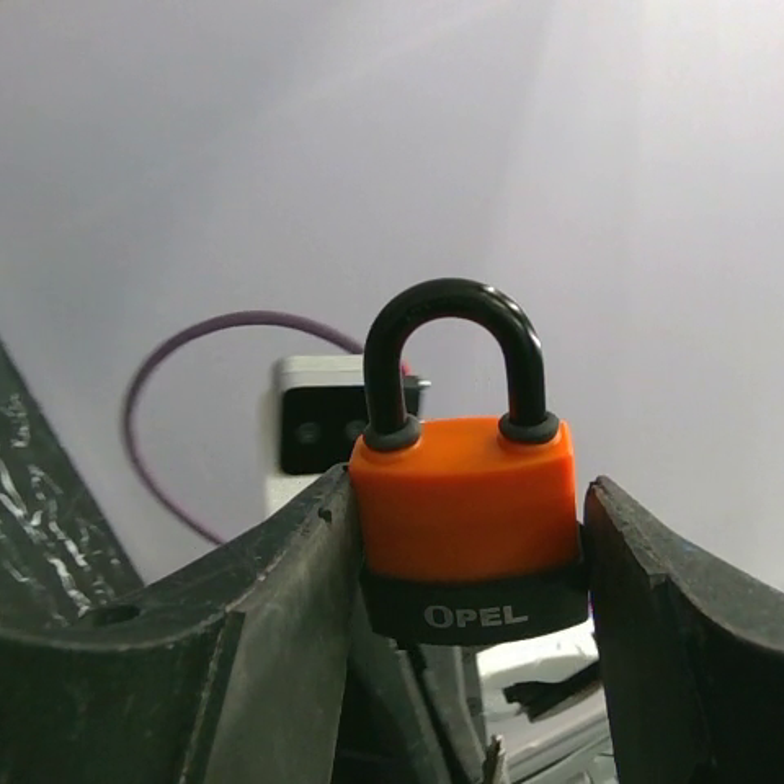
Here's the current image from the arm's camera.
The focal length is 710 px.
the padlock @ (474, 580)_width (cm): 4
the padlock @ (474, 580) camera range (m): 0.13
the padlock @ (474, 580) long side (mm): 66
